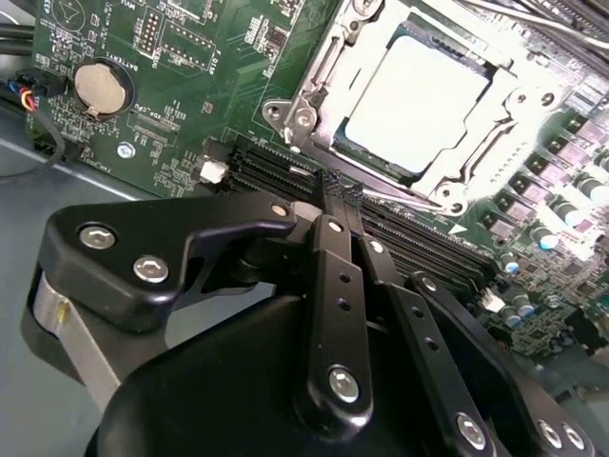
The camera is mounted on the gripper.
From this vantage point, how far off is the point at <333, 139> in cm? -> approx. 15.4 centimetres
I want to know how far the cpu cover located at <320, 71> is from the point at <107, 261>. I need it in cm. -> approx. 10.6 centimetres
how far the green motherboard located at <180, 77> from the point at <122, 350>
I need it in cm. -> approx. 11.9 centimetres
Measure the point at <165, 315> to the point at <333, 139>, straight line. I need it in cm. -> approx. 10.5 centimetres
